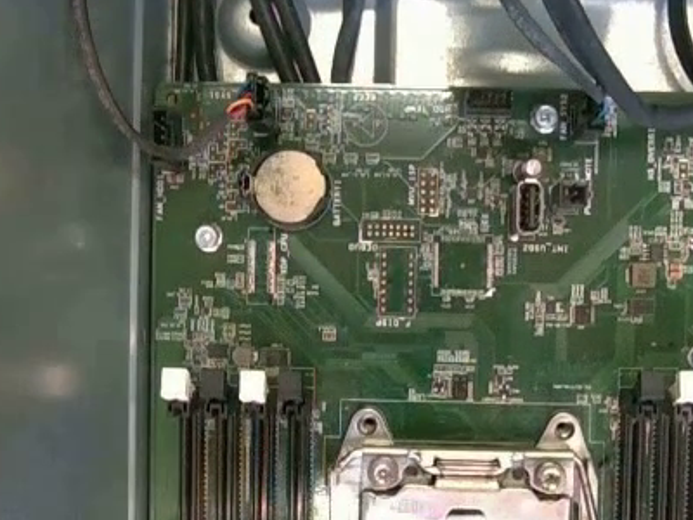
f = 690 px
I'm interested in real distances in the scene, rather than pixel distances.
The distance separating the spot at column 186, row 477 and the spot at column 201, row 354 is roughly 3.5 cm.
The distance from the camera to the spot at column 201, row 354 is 19.9 cm.
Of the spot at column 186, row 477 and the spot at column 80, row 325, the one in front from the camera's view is the spot at column 80, row 325.
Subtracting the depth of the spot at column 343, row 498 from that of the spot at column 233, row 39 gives 3.1 cm.
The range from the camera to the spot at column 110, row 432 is 18.0 cm.
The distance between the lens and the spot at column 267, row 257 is 19.9 cm.
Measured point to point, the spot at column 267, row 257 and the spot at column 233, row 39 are 7.1 cm apart.
